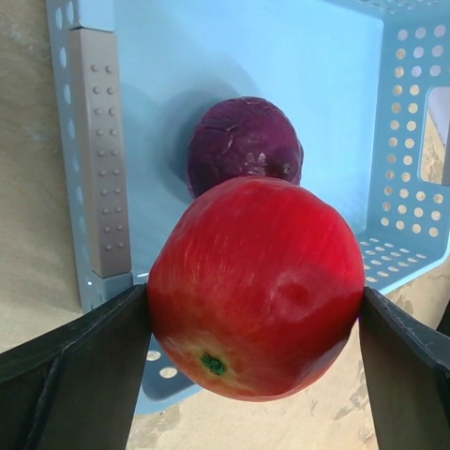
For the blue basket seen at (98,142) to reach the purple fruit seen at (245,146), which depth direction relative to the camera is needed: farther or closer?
farther
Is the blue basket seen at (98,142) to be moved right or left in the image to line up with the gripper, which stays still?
right
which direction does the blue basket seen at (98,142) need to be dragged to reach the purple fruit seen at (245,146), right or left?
right
